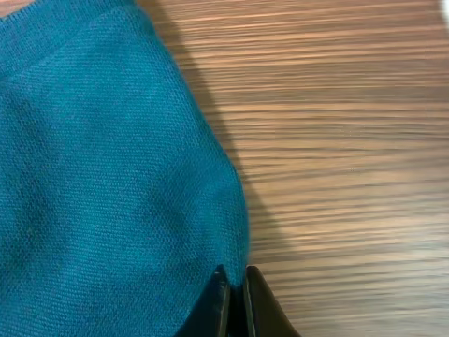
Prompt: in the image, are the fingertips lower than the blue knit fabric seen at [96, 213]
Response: yes

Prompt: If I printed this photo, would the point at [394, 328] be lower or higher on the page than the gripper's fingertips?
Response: lower

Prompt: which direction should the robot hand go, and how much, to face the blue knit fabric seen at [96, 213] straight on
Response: 0.050 meters left and 0.013 meters up

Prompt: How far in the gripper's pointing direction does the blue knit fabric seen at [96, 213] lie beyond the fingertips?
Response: around 0.016 meters

